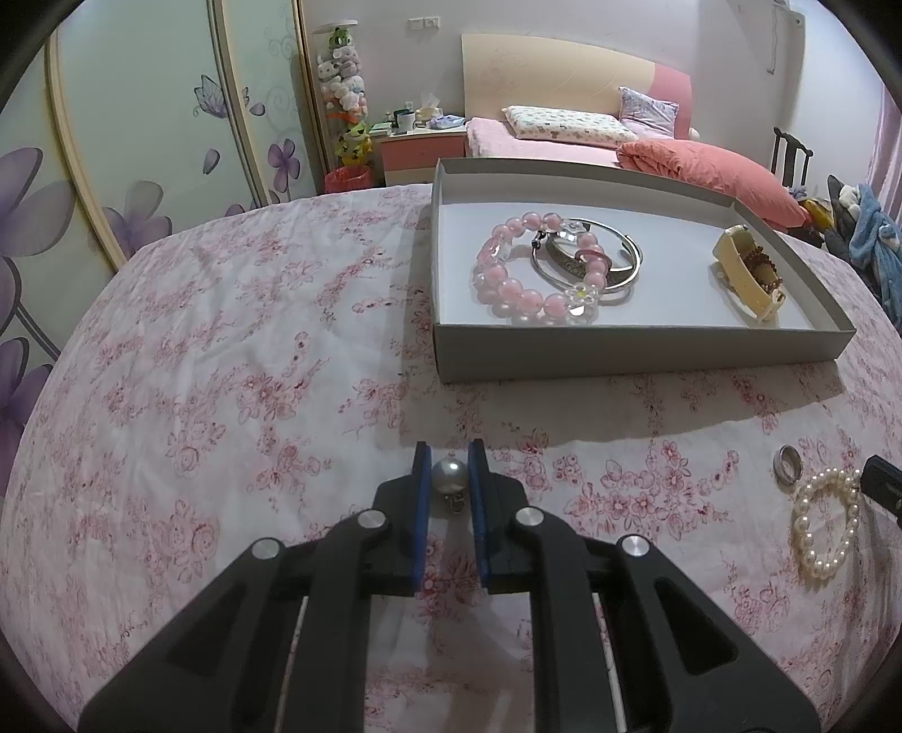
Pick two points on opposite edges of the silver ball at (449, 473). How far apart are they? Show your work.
Actual span ≈ 1.4 cm
Opposite edges: (449, 456), (449, 495)
Span in pixels = 495 - 456 = 39 px
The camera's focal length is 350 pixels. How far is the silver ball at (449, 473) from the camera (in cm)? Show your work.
Depth = focal length * actual span / span in pixels = 350 * 1.4 / 39 = 12.6 cm
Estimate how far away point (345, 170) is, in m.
1.585
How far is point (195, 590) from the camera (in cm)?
8.8
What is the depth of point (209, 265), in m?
0.236
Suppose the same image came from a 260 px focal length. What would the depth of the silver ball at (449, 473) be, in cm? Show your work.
Depth = focal length * actual span / span in pixels = 260 * 1.4 / 39 = 9.3 cm
